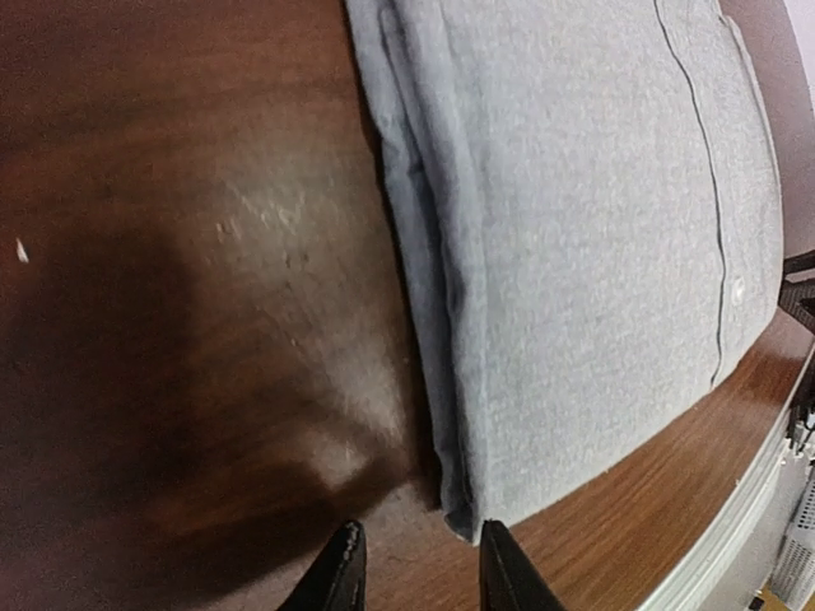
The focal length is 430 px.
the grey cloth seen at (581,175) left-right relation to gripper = right
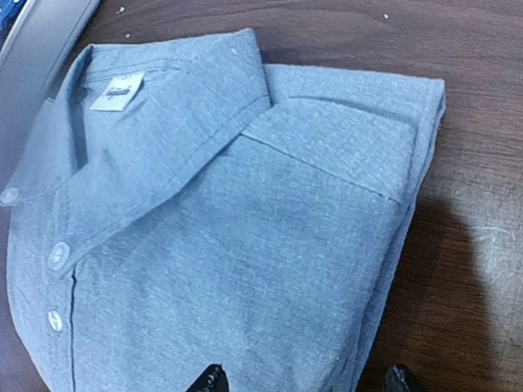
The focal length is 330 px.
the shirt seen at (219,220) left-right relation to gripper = left
